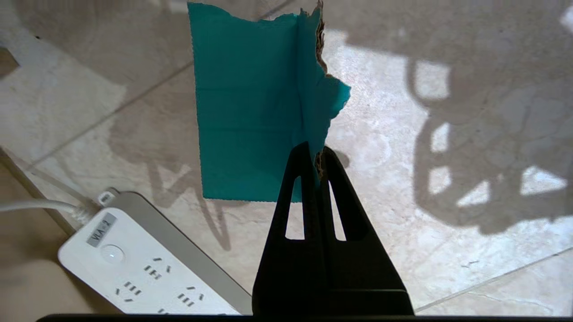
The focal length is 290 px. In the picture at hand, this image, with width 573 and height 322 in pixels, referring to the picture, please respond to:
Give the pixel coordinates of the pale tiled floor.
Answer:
(447,277)

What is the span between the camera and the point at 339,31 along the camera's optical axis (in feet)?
0.77

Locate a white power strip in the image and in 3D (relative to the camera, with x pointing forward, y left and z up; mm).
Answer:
(134, 264), at (277, 145, -94)

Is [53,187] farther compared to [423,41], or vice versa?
[53,187]

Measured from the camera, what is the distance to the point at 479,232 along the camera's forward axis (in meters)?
0.29

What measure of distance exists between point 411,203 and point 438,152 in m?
0.05

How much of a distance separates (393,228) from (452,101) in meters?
0.13

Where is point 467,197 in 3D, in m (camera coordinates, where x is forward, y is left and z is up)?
(0.277, -0.174, -0.030)

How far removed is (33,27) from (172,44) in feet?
0.39

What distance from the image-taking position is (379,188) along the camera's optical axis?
278mm

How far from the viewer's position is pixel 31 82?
0.847ft

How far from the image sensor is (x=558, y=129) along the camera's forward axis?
253mm

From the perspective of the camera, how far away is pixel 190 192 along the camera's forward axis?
28.7 cm

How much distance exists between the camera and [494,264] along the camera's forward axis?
30.2 cm

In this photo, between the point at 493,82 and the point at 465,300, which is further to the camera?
the point at 465,300

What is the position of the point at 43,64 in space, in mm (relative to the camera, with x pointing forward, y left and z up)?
(252, 213, 89)

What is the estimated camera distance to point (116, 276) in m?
0.28

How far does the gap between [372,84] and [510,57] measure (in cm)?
11.3
